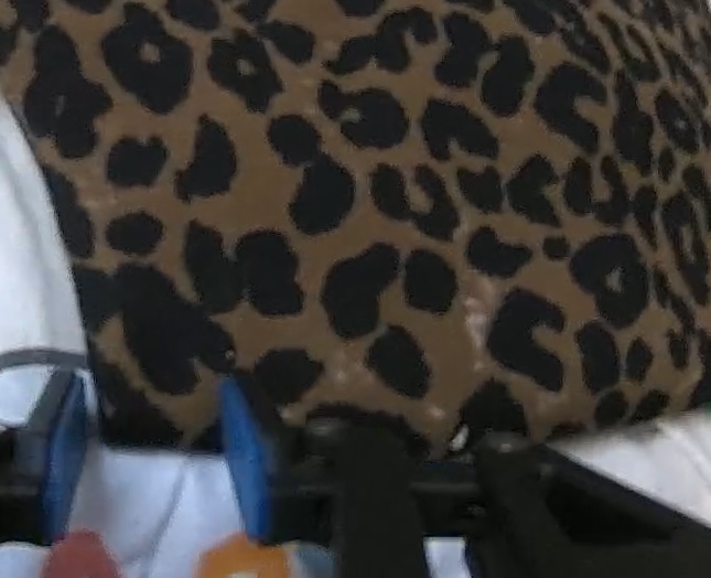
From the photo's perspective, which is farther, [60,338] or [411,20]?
[411,20]

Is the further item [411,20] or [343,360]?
[411,20]

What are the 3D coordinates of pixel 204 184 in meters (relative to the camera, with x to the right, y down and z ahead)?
(-0.033, -0.023, 0.173)

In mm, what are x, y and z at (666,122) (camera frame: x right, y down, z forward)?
(103, -50, 244)

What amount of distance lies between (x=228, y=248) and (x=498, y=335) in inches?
2.66

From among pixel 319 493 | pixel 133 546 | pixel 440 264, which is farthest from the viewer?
pixel 440 264

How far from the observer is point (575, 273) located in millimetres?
205

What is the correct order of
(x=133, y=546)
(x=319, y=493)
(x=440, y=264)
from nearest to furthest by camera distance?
1. (x=319, y=493)
2. (x=133, y=546)
3. (x=440, y=264)

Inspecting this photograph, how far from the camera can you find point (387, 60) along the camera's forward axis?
0.203 metres

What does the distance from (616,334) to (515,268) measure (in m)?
0.036

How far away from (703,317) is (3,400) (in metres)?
0.196

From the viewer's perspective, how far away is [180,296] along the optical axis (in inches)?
6.46

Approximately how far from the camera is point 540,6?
0.232 m

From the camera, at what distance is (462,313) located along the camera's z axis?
0.187 m

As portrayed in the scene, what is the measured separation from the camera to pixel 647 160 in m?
0.234

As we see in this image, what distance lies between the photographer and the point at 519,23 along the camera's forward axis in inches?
8.72

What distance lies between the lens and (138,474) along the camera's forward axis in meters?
0.163

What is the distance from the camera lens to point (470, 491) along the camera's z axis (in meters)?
0.095

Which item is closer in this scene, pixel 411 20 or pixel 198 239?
pixel 198 239

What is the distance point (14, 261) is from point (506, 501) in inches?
5.01

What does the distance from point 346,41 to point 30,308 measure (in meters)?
0.105

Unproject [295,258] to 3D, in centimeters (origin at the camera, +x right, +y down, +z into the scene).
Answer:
(-1.3, -0.7, 17.5)

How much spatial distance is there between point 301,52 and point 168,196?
0.183 ft
